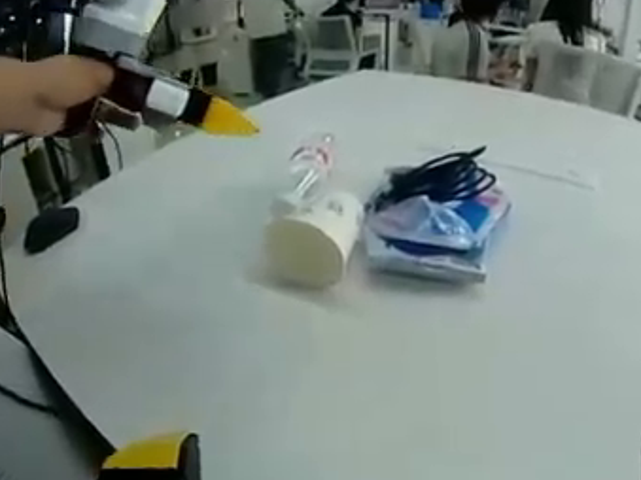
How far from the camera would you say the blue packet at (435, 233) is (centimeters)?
Roughly 34.8 centimeters
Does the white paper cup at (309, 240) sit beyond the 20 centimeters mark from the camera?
Yes
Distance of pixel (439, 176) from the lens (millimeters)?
Roughly 411 millimeters
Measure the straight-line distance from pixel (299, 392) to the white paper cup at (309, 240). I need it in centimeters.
Roughly 12.3 centimeters
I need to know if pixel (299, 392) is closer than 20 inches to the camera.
Yes
